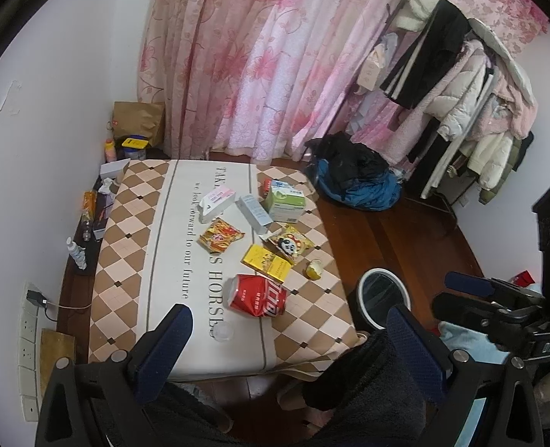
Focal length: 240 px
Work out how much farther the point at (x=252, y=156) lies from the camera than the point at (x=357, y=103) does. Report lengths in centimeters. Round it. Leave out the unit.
26
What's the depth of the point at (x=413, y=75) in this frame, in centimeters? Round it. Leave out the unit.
81
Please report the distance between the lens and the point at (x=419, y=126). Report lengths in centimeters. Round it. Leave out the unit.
99
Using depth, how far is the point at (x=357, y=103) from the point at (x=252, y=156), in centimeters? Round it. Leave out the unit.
67
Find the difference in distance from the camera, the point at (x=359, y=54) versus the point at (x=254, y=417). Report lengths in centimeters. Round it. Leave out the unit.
33
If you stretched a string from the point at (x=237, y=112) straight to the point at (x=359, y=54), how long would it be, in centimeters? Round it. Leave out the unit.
72
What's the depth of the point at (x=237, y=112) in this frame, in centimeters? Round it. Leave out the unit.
116
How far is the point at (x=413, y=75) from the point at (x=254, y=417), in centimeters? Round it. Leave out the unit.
156
